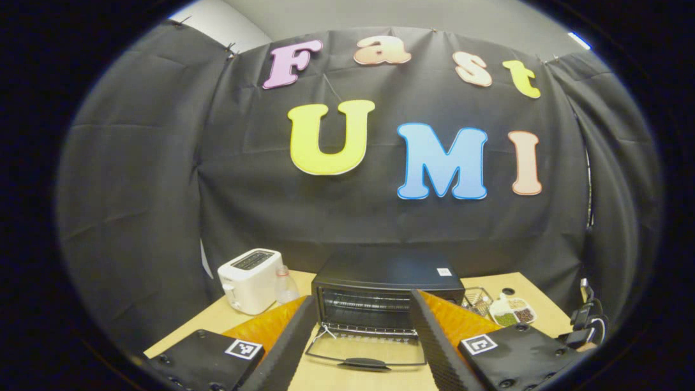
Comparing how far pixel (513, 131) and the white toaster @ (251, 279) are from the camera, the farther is pixel (513, 131).
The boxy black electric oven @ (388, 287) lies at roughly 39 centimetres from the camera.
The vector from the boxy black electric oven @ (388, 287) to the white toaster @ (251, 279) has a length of 38 centimetres.
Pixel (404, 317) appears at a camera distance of 45 centimetres.
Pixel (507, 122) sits 61 centimetres from the camera.
